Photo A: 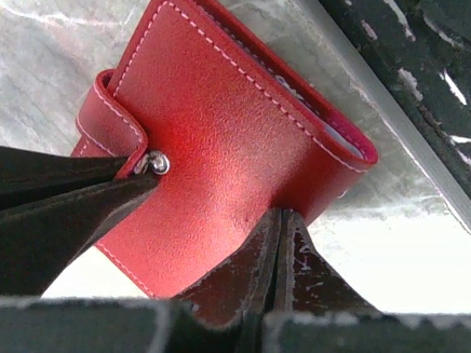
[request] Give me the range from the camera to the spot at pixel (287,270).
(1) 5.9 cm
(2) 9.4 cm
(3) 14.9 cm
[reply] (2) 9.4 cm
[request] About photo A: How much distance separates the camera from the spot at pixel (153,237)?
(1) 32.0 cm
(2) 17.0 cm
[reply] (2) 17.0 cm
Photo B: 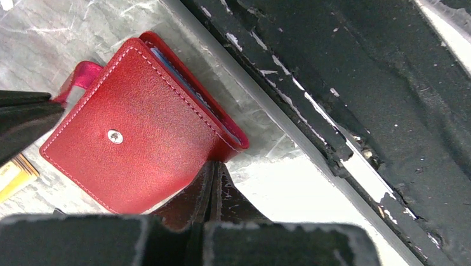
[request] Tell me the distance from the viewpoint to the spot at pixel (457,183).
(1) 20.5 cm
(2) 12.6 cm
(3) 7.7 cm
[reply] (2) 12.6 cm
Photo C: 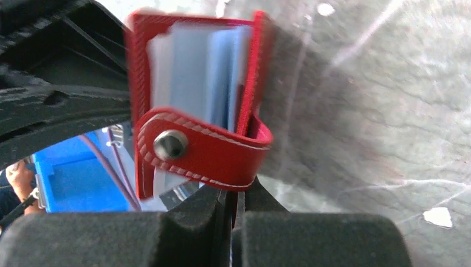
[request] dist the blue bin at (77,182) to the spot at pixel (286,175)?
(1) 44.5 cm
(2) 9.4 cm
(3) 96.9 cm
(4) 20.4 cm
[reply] (1) 44.5 cm
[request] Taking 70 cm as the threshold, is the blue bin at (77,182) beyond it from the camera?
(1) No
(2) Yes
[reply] (1) No
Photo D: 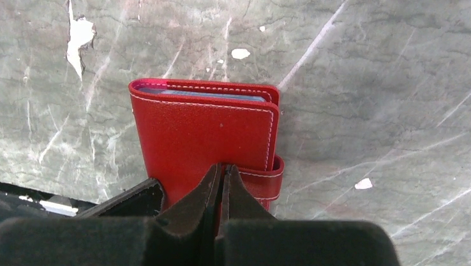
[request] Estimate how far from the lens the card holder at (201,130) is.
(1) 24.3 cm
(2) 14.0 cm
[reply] (2) 14.0 cm
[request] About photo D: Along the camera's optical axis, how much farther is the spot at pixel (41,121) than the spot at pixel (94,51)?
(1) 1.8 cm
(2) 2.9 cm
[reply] (2) 2.9 cm
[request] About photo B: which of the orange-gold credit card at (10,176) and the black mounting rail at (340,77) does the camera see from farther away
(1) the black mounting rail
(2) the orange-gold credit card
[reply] (2) the orange-gold credit card
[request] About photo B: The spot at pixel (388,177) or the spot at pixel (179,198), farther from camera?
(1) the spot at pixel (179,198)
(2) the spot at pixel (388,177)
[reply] (2) the spot at pixel (388,177)
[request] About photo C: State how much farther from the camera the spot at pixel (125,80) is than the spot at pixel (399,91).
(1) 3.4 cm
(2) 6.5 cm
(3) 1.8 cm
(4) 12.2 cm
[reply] (1) 3.4 cm
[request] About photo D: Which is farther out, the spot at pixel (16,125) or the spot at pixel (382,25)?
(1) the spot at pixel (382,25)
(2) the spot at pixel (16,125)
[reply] (2) the spot at pixel (16,125)
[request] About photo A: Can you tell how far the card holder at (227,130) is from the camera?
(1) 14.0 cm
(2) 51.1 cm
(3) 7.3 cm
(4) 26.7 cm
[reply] (1) 14.0 cm
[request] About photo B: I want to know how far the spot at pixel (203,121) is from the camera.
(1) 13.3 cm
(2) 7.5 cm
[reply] (1) 13.3 cm
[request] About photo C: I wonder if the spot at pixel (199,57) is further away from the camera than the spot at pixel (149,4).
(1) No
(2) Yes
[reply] (1) No
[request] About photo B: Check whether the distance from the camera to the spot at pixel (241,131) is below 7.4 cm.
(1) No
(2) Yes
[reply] (1) No
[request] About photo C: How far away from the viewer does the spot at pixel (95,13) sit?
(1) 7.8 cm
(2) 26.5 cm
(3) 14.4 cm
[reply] (3) 14.4 cm
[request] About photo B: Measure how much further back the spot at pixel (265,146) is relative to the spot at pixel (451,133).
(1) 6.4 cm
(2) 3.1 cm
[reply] (2) 3.1 cm
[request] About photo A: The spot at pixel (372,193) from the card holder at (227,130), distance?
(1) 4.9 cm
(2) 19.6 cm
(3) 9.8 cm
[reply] (1) 4.9 cm
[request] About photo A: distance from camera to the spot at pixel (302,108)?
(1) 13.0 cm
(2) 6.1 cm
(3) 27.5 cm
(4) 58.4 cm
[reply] (1) 13.0 cm
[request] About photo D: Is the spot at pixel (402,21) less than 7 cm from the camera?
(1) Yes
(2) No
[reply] (2) No
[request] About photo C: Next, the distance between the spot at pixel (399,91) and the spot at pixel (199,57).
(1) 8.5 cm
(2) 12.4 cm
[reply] (1) 8.5 cm
